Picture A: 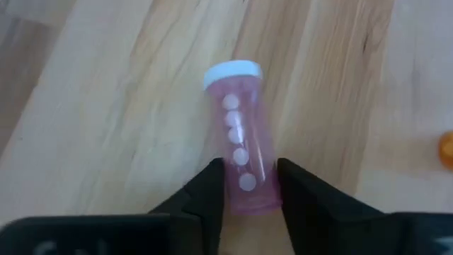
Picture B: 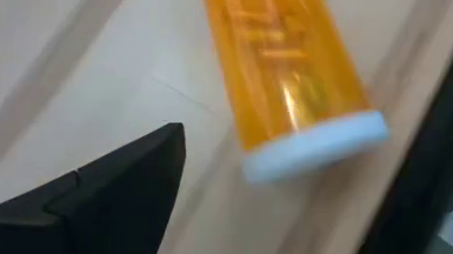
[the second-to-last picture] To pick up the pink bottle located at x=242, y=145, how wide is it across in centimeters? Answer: 2.4
